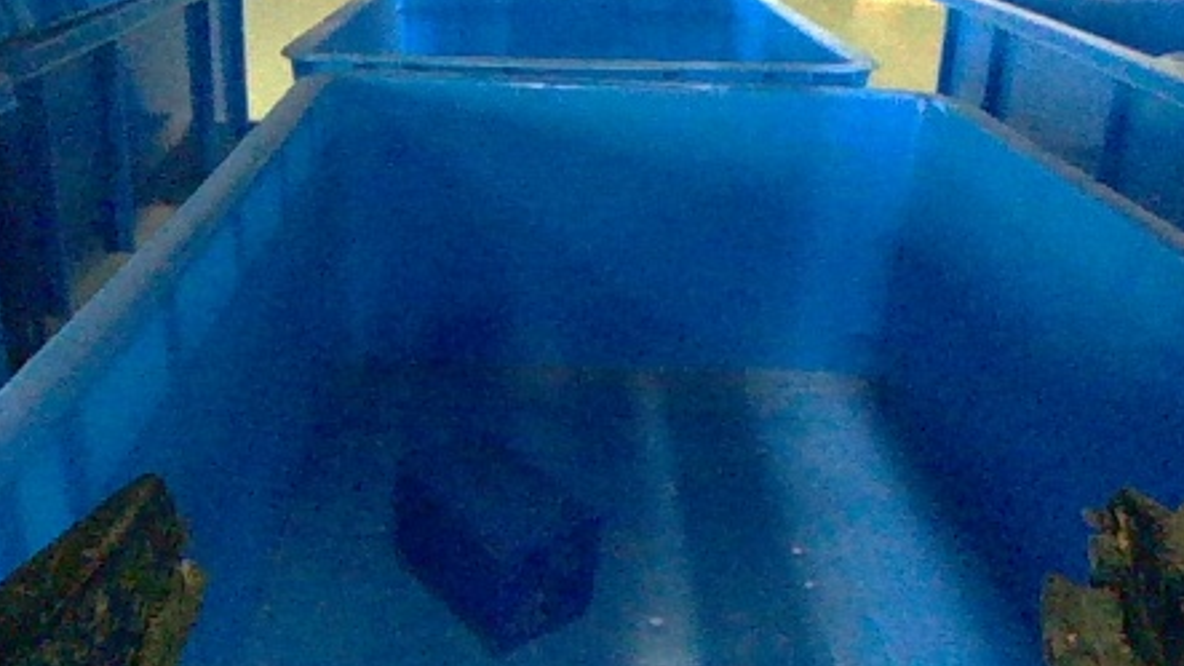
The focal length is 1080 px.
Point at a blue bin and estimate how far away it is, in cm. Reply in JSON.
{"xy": [485, 25], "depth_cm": 96.3}
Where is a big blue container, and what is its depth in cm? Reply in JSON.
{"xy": [1145, 86], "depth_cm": 61.2}
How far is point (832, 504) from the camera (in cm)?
47.9
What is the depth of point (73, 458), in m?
0.224
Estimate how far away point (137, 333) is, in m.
0.261
